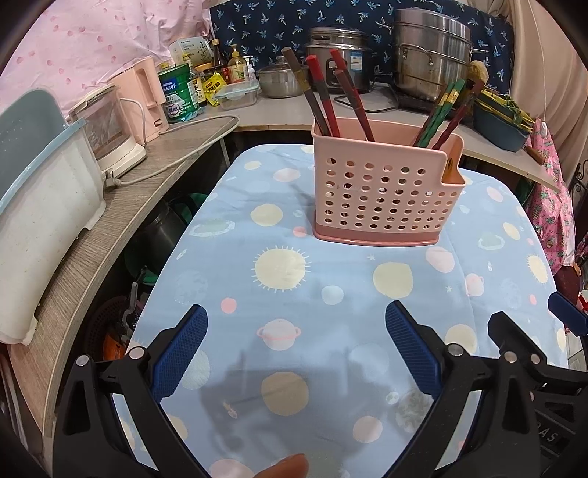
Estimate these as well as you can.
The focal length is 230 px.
Input: Is the pink holder @ (382, 195) farther from the camera than the green tin @ (180, 92), or is it the other way around?
Output: The green tin
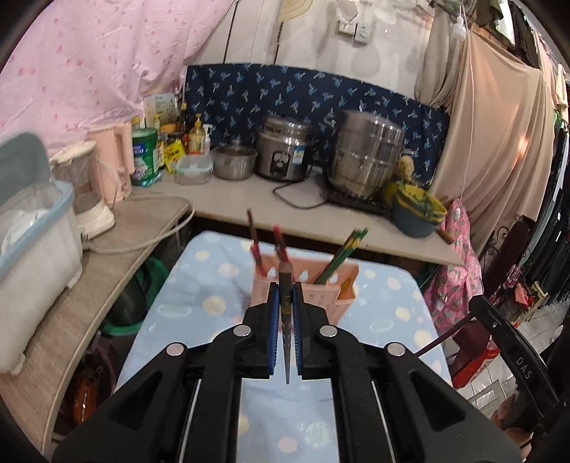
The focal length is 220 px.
Input: Is point (378, 324) farther from the camera than point (329, 339), or is it the other way around?
Output: Point (378, 324)
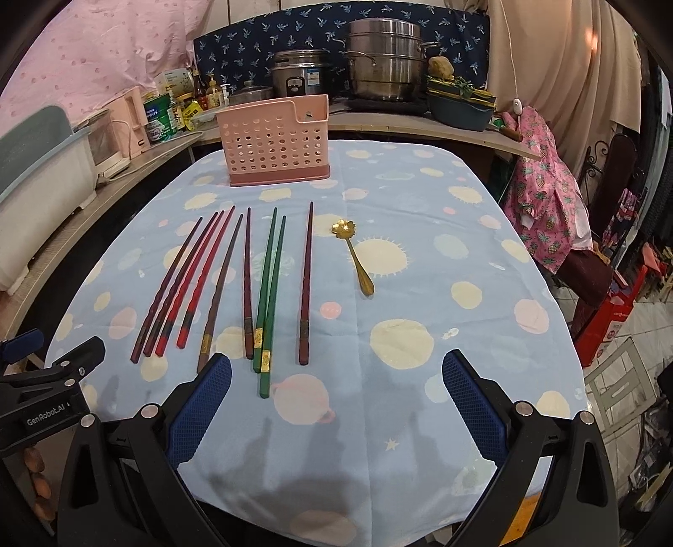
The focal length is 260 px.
Input: Is point (449, 402) farther from the camera than the tablecloth @ (441, 261), or is it the other way around?
Output: The tablecloth @ (441, 261)
